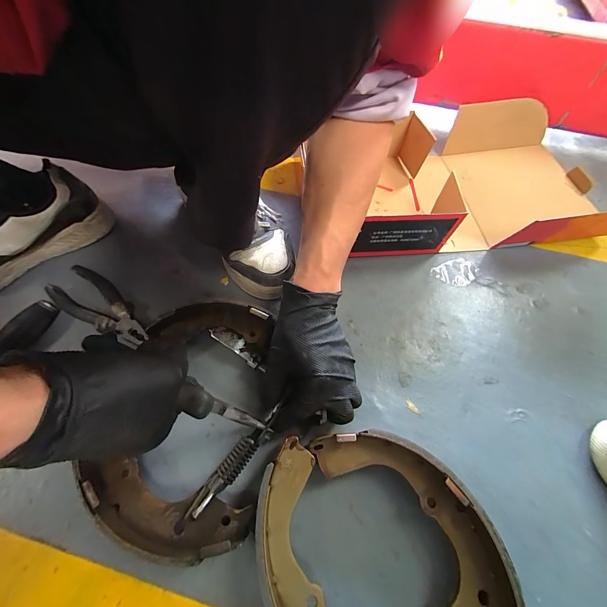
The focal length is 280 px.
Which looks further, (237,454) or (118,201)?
(118,201)

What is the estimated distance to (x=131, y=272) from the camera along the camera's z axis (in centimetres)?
43.0

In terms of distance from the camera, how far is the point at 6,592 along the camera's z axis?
25.7 cm

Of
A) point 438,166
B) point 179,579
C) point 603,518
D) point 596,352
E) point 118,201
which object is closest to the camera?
point 179,579

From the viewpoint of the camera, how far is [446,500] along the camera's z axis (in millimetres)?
282

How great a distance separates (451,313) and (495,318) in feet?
0.216

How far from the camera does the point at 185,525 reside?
0.261m

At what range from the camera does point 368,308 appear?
1.367 feet

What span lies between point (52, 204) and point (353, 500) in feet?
1.786

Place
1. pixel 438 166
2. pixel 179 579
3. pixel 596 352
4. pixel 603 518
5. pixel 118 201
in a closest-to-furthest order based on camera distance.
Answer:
pixel 179 579, pixel 603 518, pixel 596 352, pixel 118 201, pixel 438 166

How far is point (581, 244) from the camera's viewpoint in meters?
0.495

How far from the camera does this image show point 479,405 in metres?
0.354

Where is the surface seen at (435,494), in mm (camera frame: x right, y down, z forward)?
(136, 196, 284)

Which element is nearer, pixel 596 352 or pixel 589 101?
pixel 596 352

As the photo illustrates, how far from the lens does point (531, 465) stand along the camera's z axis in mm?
322

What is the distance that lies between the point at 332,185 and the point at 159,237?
325 millimetres

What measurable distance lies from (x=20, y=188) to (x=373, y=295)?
1.624 feet

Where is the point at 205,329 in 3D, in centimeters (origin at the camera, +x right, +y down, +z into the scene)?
(-13.0, 3.4, 36.5)

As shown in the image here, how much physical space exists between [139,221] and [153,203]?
0.157 feet

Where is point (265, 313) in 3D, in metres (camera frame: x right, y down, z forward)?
(-0.047, 0.013, 0.340)

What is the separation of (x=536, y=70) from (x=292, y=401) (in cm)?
80.6

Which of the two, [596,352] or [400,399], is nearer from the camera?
[400,399]

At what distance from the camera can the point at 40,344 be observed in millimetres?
360
